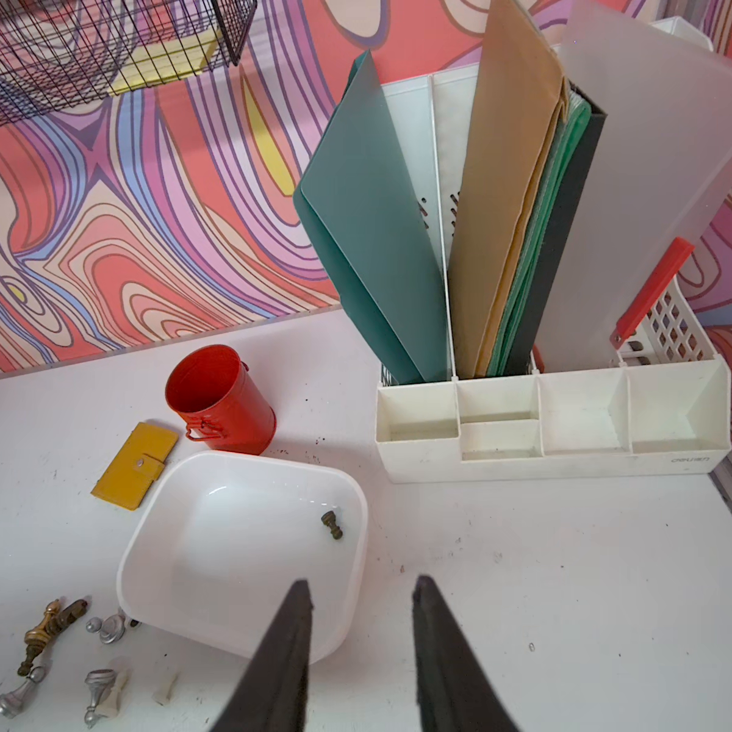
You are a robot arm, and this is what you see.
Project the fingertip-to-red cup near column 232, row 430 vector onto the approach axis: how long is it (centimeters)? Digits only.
34.6
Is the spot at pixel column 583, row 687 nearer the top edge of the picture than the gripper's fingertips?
no
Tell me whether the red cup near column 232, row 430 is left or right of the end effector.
left
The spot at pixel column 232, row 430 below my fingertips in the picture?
no
